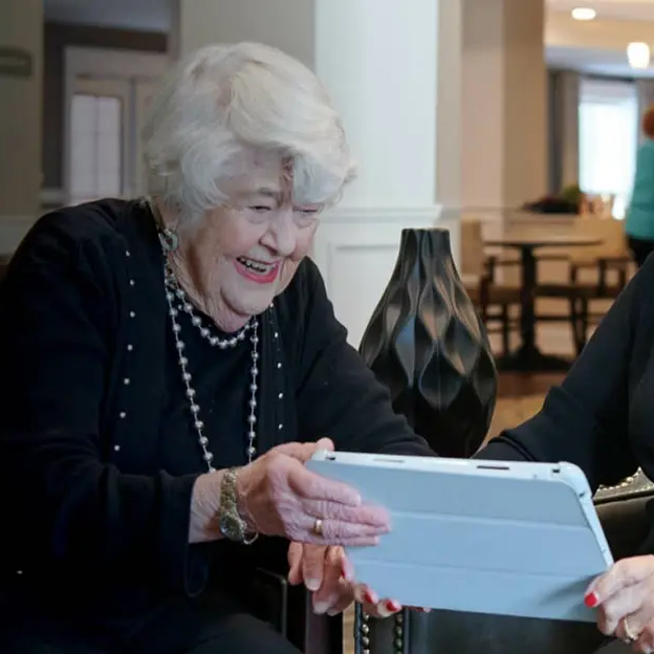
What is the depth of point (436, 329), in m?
2.217
